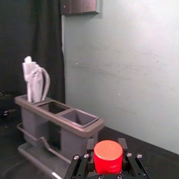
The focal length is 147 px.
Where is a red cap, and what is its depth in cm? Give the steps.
Pixel: (107, 158)
Edge pixels: (93, 157), (123, 157)
Apparent span = 123 - 93 = 30 px
Physical span: about 2.4 cm
Distance = focal length * physical span / apparent span = 147 * 2.4 / 30 = 11.8 cm
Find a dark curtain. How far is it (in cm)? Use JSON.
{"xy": [15, 33], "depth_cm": 78.6}
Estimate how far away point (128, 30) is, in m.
0.721
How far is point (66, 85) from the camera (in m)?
1.052
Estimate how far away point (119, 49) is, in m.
0.772
